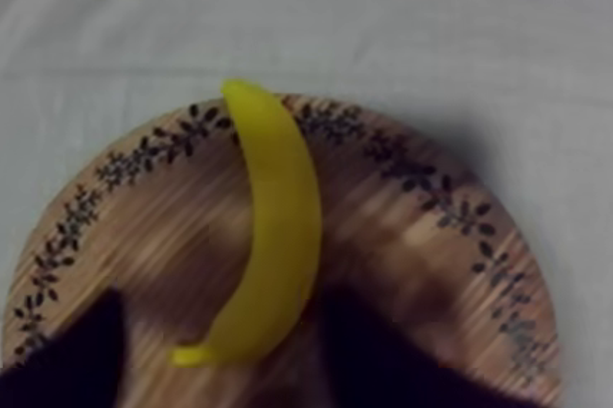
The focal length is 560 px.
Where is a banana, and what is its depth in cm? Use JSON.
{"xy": [257, 318], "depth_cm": 24.9}
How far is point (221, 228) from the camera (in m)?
0.287
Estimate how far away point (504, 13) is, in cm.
27.9
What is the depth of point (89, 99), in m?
0.318
